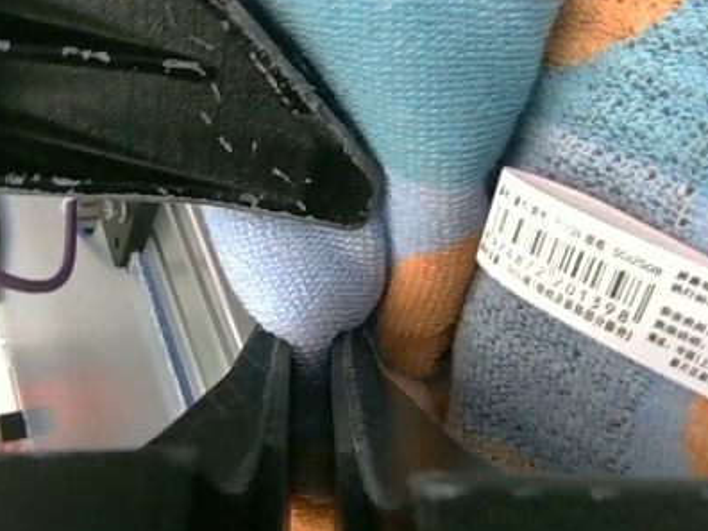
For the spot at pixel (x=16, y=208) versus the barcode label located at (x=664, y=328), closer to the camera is the barcode label located at (x=664, y=328).
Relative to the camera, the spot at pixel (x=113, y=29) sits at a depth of 102 mm.
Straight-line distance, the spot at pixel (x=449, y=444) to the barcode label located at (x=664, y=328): 42 mm.
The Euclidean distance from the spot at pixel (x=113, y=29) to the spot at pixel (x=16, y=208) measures 613 mm.
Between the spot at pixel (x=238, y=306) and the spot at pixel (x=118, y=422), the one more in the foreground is the spot at pixel (x=238, y=306).
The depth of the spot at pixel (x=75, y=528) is 40 mm.
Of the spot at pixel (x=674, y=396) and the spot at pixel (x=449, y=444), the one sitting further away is the spot at pixel (x=674, y=396).
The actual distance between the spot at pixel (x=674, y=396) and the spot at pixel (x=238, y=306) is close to 177 mm.
